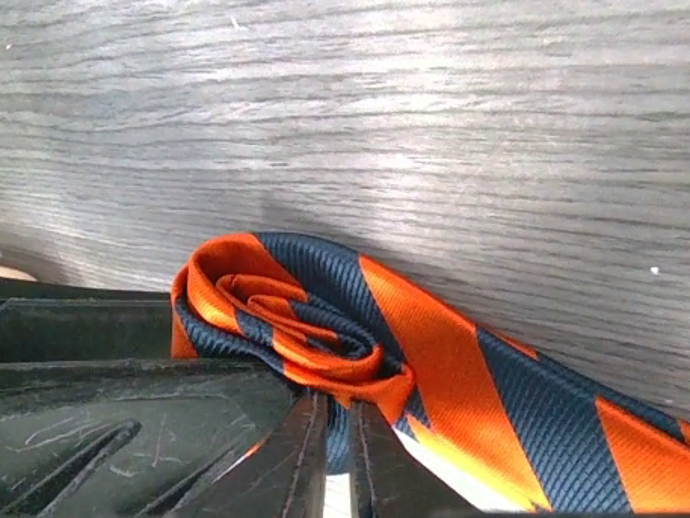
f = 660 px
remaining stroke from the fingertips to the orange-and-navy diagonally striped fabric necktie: 1.7 centimetres
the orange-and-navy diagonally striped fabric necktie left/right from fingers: Left 1.0 centimetres
